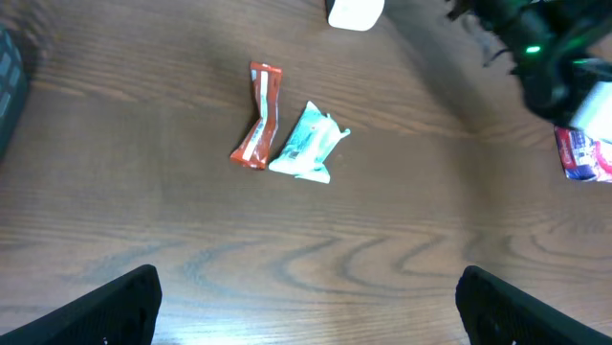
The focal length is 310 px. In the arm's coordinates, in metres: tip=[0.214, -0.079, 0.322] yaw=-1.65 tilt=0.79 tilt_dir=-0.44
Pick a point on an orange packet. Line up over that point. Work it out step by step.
Orange packet: pixel (251, 153)
Going straight down, the gripper lands at: (217, 263)
Error right in the image ≈ 0.031 m
Error up in the image ≈ 0.147 m
Image right, in the arm's axes = (cos(yaw), sin(yaw)) = (cos(-1.65), sin(-1.65)) = (-0.079, -0.997)
Image up, in the arm's axes = (-sin(yaw), cos(yaw)) = (0.997, -0.079)
Move = error right × image right + error up × image up = 0.031 × (-0.079, -0.997) + 0.147 × (0.997, -0.079) = (0.144, -0.043) m
Goal = tip + move = (0.214, -0.079) + (0.144, -0.043) = (0.358, -0.122) m
Distance to move = √(0.144² + (-0.043)²) = 0.150 m
Lined up before the move (within 0.02 m)? 0.150 ≥ 0.02, so no
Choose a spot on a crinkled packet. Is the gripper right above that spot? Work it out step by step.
Crinkled packet: pixel (316, 137)
Going straight down, the gripper lands at: (217, 263)
Error right in the image ≈ 0.117 m
Error up in the image ≈ 0.176 m
Image right, in the arm's axes = (cos(yaw), sin(yaw)) = (cos(-1.65), sin(-1.65)) = (-0.079, -0.997)
Image up, in the arm's axes = (-sin(yaw), cos(yaw)) = (0.997, -0.079)
Move = error right × image right + error up × image up = 0.117 × (-0.079, -0.997) + 0.176 × (0.997, -0.079) = (0.166, -0.131) m
Goal = tip + move = (0.214, -0.079) + (0.166, -0.131) = (0.380, -0.210) m
Distance to move = √(0.166² + (-0.131)²) = 0.211 m
Lined up (within 0.02 m)? 0.211 ≥ 0.02, so no
